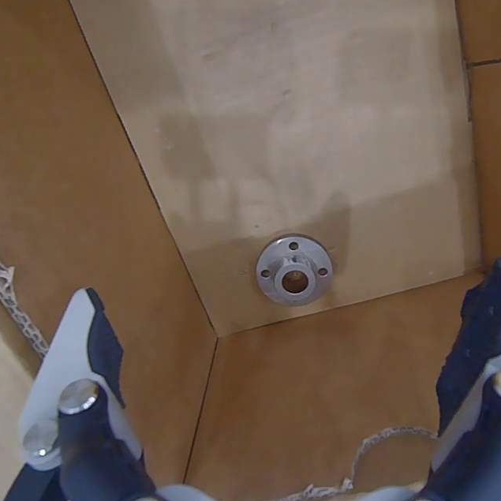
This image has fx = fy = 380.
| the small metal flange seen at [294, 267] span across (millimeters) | 56 |
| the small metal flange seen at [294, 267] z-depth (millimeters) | 264 |
